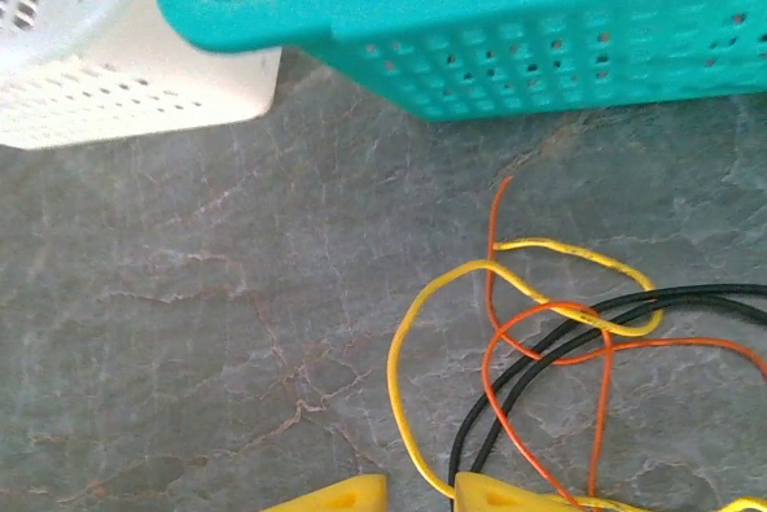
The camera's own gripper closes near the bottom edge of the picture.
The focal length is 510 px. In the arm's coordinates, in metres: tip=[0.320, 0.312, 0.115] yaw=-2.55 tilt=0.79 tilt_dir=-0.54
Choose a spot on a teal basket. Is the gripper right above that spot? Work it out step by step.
Teal basket: at (447, 58)
Going straight down, the gripper lands at: (527, 466)
Error right in the image ~ -0.005 m
Error up in the image ~ 0.123 m
Image right, in the arm's axes = (cos(yaw), sin(yaw)) = (cos(-2.55), sin(-2.55)) = (-0.830, -0.558)
Image up, in the arm's axes = (-sin(yaw), cos(yaw)) = (0.558, -0.830)
Move = error right * image right + error up * image up = -0.005 * (-0.830, -0.558) + 0.123 * (0.558, -0.830) = (0.073, -0.099) m
Target = tip + move = (0.320, 0.312) + (0.073, -0.099) = (0.393, 0.213) m
Distance to move = sqrt(0.073**2 + (-0.099)**2) = 0.123 m
Lined up (within 0.02 m)? 0.123 >= 0.02, so no
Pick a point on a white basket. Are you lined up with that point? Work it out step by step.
White basket: at (93, 70)
Going straight down, the gripper lands at: (527, 466)
Error right in the image ~ -0.126 m
Error up in the image ~ 0.135 m
Image right, in the arm's axes = (cos(yaw), sin(yaw)) = (cos(-2.55), sin(-2.55)) = (-0.830, -0.558)
Image up, in the arm's axes = (-sin(yaw), cos(yaw)) = (0.558, -0.830)
Move = error right * image right + error up * image up = -0.126 * (-0.830, -0.558) + 0.135 * (0.558, -0.830) = (0.180, -0.042) m
Target = tip + move = (0.320, 0.312) + (0.180, -0.042) = (0.500, 0.270) m
Distance to move = sqrt(0.180**2 + (-0.042)**2) = 0.185 m
Lined up (within 0.02 m)? 0.185 >= 0.02, so no
